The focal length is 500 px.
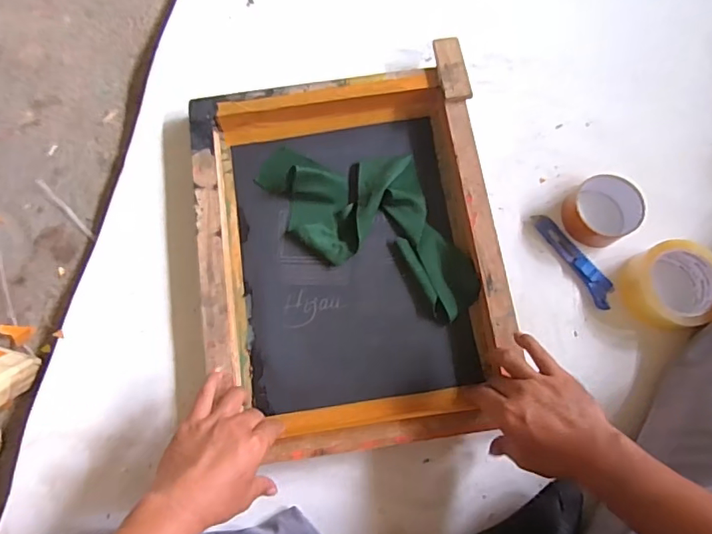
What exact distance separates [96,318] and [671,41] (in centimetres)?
84.8

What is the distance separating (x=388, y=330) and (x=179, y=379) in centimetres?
25.8

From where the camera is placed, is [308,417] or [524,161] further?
[524,161]

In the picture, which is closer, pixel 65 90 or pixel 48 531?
pixel 48 531

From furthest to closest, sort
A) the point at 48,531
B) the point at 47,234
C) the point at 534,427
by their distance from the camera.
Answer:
the point at 47,234 > the point at 48,531 > the point at 534,427

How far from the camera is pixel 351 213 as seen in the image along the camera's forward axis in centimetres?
64.0

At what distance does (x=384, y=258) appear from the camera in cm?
63.0

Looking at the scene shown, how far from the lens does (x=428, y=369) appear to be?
609 mm

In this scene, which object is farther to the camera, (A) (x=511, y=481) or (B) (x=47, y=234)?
(B) (x=47, y=234)

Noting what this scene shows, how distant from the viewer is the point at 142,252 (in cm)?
64.8

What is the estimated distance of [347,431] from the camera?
570mm

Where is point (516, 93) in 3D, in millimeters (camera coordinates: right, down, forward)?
(222, -240, 698)

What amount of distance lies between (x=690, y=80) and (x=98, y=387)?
865 mm

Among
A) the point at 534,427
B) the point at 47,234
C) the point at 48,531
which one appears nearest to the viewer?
the point at 534,427

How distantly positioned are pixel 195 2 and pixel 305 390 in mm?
557

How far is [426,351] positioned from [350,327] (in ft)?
0.321

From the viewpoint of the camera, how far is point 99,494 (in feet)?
1.869

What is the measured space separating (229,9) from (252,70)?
9.8 cm

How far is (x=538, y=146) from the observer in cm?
67.6

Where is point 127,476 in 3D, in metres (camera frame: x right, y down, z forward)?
(-0.261, 0.239, 0.576)

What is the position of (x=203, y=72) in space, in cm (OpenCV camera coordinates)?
(-21.0, -26.7, 69.3)

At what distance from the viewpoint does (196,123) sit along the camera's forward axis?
0.645 m

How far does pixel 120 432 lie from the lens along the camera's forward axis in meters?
0.593
